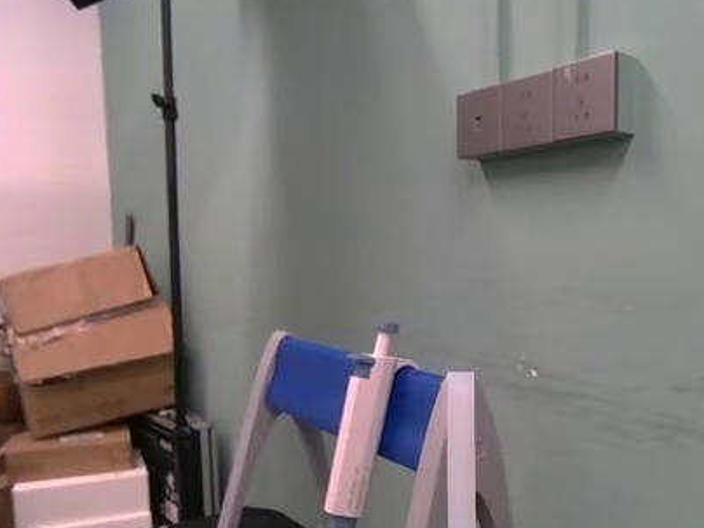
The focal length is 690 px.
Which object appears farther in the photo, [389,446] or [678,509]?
[678,509]

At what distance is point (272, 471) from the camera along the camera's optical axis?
1615mm

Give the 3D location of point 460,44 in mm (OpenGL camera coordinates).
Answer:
(156, 310, -996)

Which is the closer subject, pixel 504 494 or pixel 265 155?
pixel 504 494

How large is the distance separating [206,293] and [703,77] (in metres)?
1.398

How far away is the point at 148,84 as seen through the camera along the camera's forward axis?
87.71 inches

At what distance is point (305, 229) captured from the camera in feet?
4.559

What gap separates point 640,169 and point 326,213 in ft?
2.216

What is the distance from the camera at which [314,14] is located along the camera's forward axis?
1.345 meters

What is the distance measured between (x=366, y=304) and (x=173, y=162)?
418mm

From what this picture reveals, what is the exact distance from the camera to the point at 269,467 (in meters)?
1.631

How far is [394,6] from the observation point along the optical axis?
3.708ft

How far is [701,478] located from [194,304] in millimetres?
1484

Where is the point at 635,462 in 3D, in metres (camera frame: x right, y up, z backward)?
(0.325, -0.228, -0.743)

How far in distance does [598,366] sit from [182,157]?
4.737 feet

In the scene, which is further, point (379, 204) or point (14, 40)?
point (14, 40)

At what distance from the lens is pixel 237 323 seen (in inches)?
66.05

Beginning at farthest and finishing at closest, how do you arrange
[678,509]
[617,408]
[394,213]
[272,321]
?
[272,321]
[394,213]
[617,408]
[678,509]

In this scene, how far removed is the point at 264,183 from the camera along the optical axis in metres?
1.535

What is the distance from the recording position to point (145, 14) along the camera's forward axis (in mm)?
2225

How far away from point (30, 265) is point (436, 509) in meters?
2.419

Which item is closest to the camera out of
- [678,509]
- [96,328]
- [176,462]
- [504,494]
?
[504,494]

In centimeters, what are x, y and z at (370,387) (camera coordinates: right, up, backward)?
(1.4, -9.0, -49.1)
